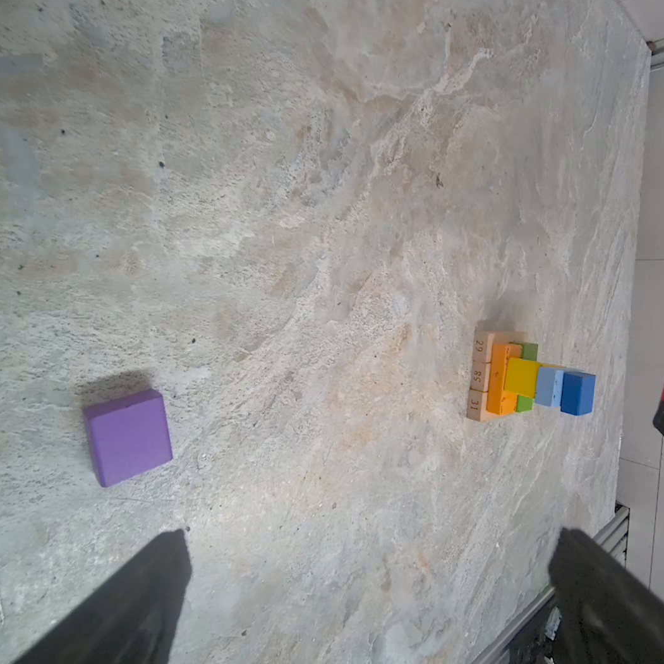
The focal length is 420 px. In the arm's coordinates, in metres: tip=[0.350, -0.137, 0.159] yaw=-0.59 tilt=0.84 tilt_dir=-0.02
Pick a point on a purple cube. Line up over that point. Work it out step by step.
Purple cube: at (129, 425)
Where the gripper would land: (160, 418)
Gap right in the picture ≈ -0.013 m
Gap up in the picture ≈ 0.000 m
Picture right, in the arm's axes = (cos(yaw), sin(yaw)) = (cos(-0.59), sin(-0.59)) = (0.831, -0.556)
Picture up, in the arm's axes = (-sin(yaw), cos(yaw)) = (0.556, 0.831)
Move = gap right · picture right + gap up · picture up = -0.013 · (0.831, -0.556) + 0.000 · (0.556, 0.831) = (-0.011, 0.007) m
Target = tip + move = (0.350, -0.137) + (-0.011, 0.007) = (0.339, -0.130) m
Length of the move = √((-0.011)² + 0.007²) = 0.013 m
Lined up already (within 0.02 m)? 0.013 < 0.02, so yes
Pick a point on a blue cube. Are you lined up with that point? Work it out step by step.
Blue cube: at (575, 383)
Where the gripper would land: (160, 418)
Gap right in the picture ≈ 0.290 m
Gap up in the picture ≈ -0.019 m, after correcting for the viewing angle (in raw pixels, the point is above the landing spot)
Picture right, in the arm's axes = (cos(yaw), sin(yaw)) = (cos(-0.59), sin(-0.59)) = (0.831, -0.556)
Picture up, in the arm's axes = (-sin(yaw), cos(yaw)) = (0.556, 0.831)
Move = gap right · picture right + gap up · picture up = 0.290 · (0.831, -0.556) + (-0.019) · (0.556, 0.831) = (0.230, -0.177) m
Target = tip + move = (0.350, -0.137) + (0.230, -0.177) = (0.580, -0.314) m
Length of the move = √(0.230² + (-0.177)²) = 0.290 m
Lined up (within 0.02 m)? 0.290 ≥ 0.02, so no
